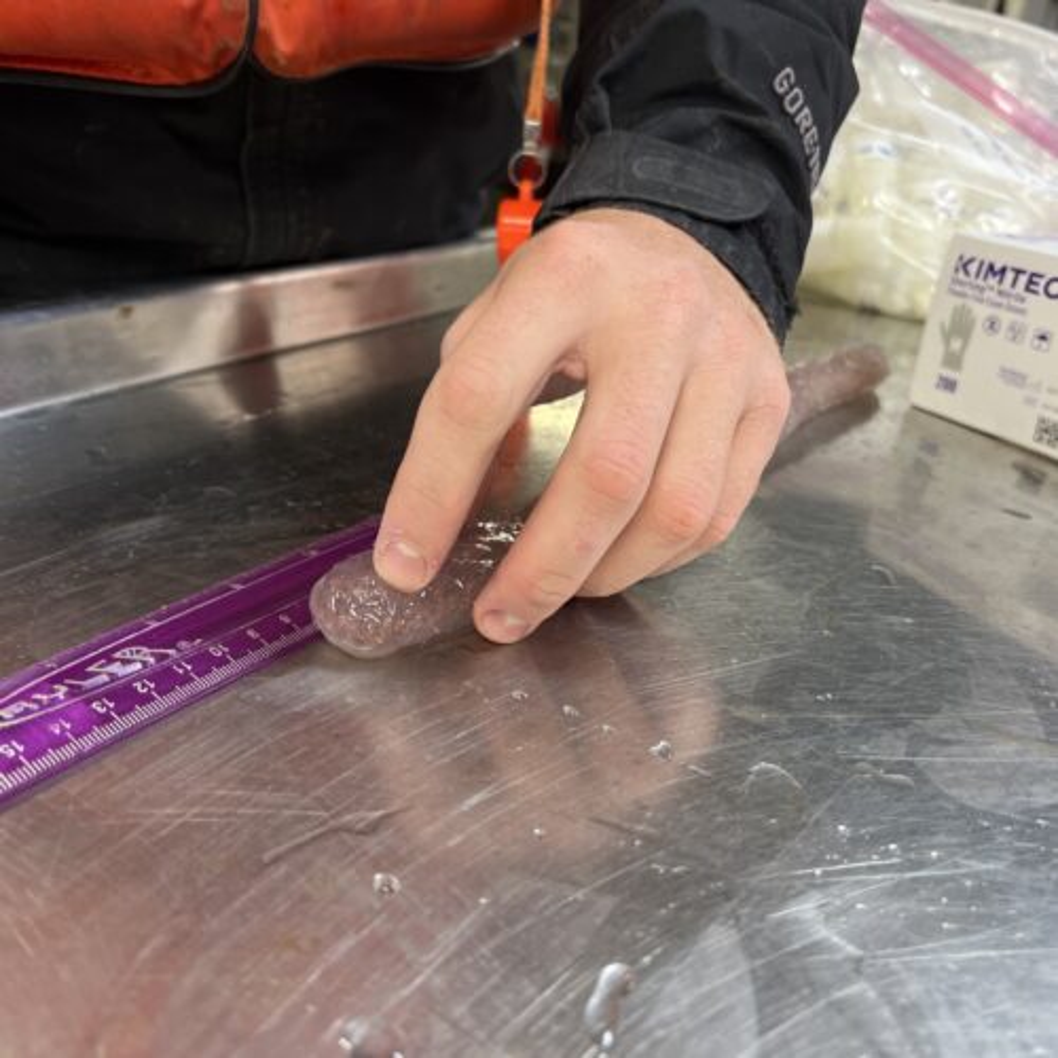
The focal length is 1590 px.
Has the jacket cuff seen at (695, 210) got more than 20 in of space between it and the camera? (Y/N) N
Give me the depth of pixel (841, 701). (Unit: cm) 39
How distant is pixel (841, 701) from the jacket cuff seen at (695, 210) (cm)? 13
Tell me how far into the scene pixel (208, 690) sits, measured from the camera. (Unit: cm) 37
